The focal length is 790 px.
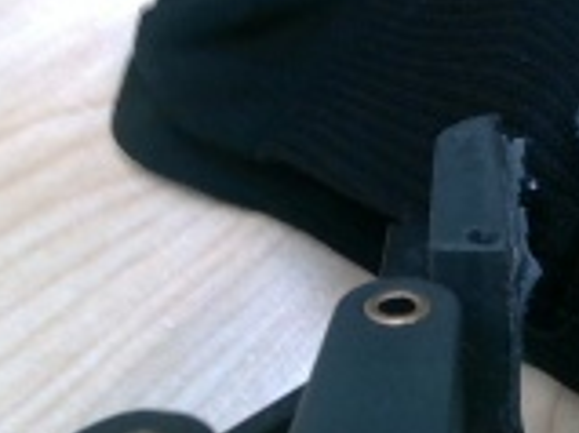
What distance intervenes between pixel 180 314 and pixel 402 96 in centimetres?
6.4

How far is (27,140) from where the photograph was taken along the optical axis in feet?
0.661

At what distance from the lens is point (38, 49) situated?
0.218m

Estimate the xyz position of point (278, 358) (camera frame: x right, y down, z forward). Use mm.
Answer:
(-1, 28, 164)

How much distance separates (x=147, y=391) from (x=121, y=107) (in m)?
0.073

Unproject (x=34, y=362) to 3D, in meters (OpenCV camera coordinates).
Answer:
(-0.047, 0.028, 0.170)

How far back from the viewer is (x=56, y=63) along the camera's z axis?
0.705 feet

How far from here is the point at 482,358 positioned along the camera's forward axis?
0.253ft

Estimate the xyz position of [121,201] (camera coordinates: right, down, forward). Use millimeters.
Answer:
(-36, -4, 189)

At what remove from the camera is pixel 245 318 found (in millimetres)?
170

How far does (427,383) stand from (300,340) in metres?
0.105

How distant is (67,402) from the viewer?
0.540 feet

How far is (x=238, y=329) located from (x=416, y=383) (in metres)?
0.109

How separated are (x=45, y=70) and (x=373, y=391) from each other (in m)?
0.173

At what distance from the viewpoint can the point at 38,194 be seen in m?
0.192

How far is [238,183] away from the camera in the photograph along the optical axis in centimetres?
18.6

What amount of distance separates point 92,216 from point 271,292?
0.147 ft

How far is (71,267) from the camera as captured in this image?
0.181 m
